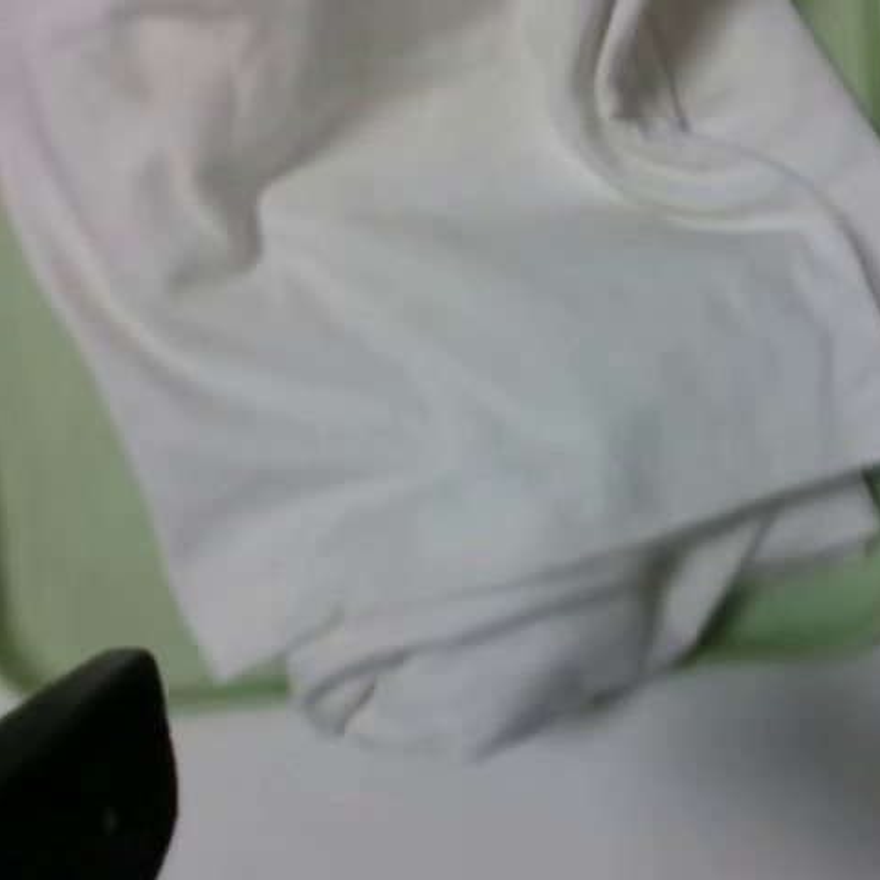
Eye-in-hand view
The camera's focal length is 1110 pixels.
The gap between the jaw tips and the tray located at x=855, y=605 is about 7.2 in.
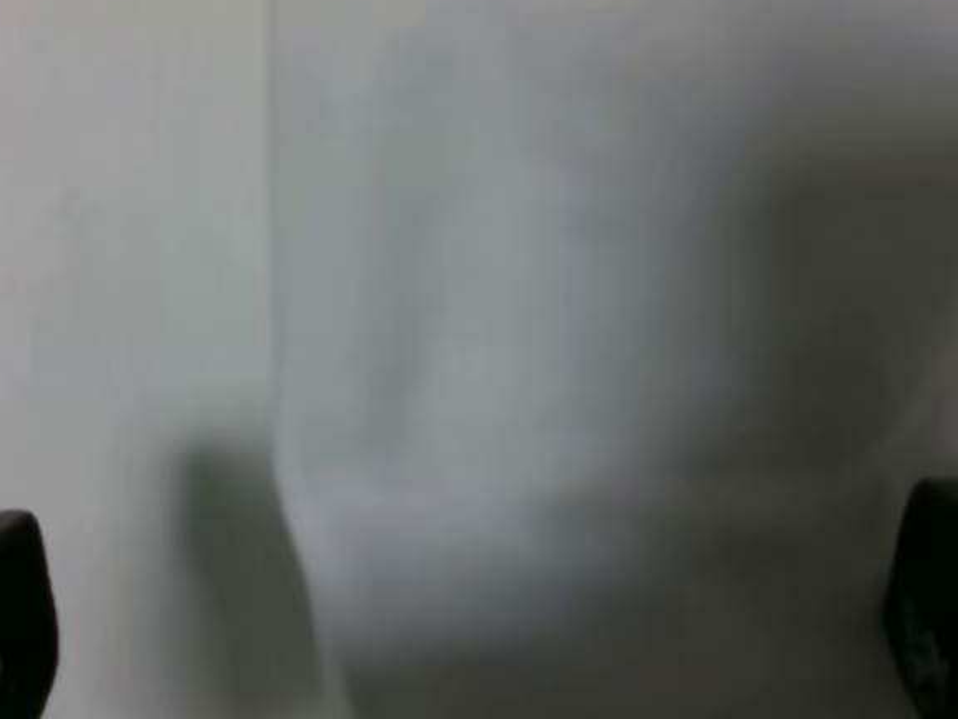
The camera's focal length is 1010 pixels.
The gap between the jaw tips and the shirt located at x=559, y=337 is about 1.4 in.
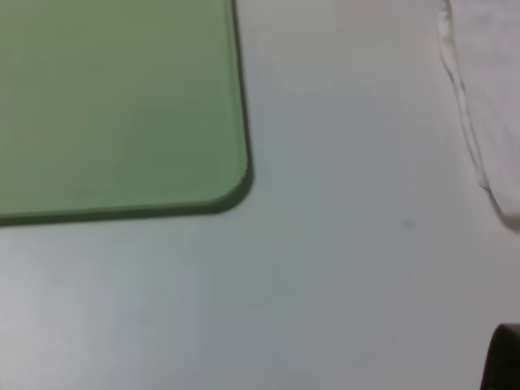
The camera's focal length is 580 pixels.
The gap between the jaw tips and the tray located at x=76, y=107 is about 13.7 in.
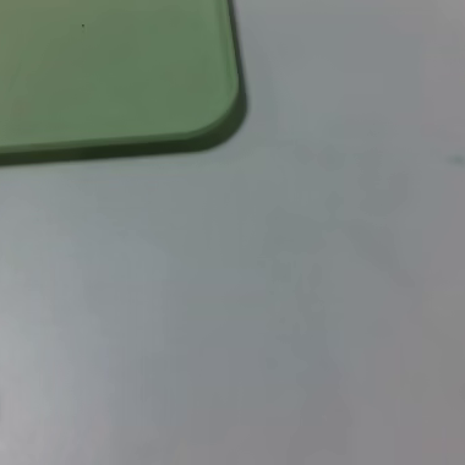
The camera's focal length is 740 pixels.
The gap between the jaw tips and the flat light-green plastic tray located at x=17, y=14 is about 13.7 in.
